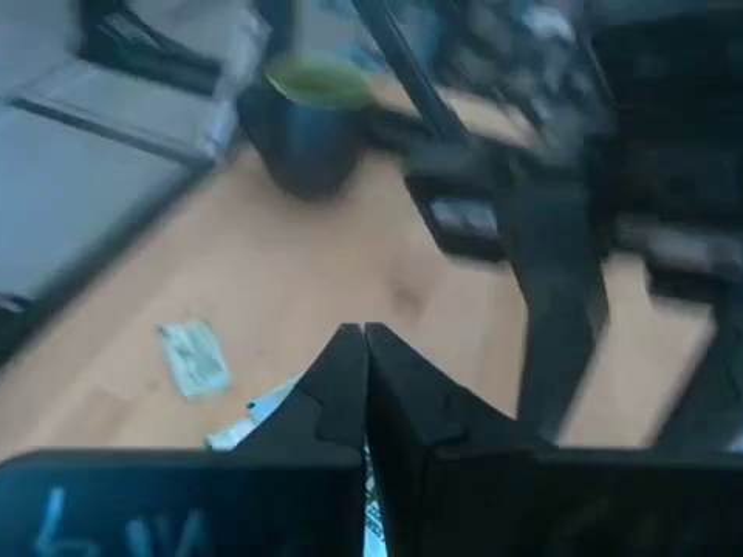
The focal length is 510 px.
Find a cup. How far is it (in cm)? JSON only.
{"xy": [302, 107], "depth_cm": 40.6}
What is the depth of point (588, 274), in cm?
15.0
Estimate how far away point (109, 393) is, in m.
0.318
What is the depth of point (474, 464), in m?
0.055
